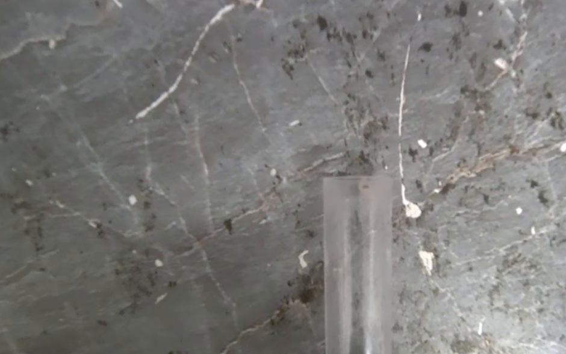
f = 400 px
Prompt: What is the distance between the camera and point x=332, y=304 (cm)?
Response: 9.4cm

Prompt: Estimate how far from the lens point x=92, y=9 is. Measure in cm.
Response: 10.3cm

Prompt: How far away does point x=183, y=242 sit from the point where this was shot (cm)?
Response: 9.9cm

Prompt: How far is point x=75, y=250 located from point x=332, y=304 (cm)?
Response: 6.0cm

